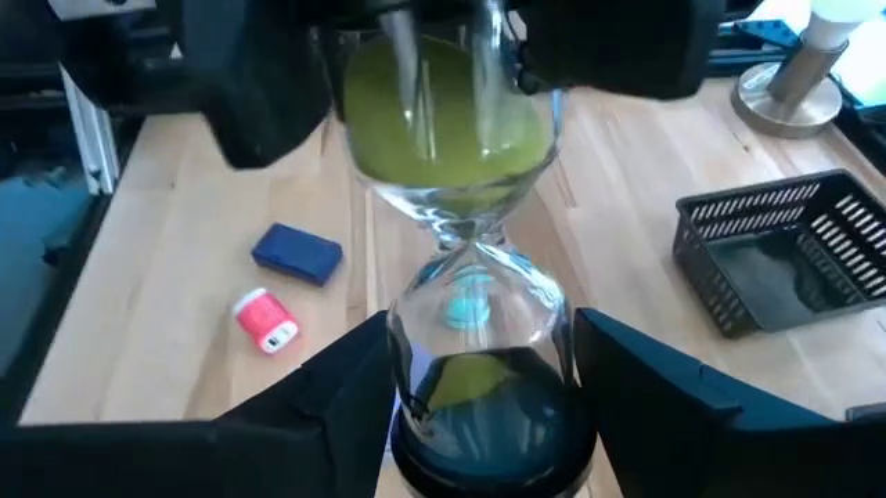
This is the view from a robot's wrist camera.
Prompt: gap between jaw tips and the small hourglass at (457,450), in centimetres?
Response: Looks like 3.2 cm.

